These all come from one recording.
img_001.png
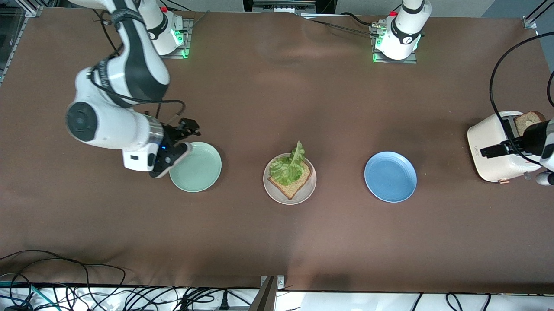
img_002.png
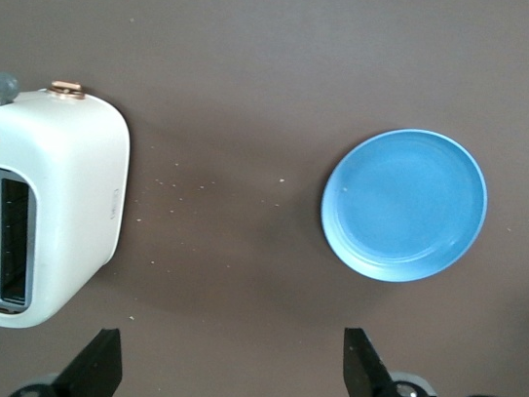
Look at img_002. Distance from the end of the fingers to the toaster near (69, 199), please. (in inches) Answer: 9.8
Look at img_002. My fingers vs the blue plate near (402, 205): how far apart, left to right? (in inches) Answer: right 7.7
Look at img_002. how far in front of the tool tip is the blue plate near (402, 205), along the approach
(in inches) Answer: 12.5
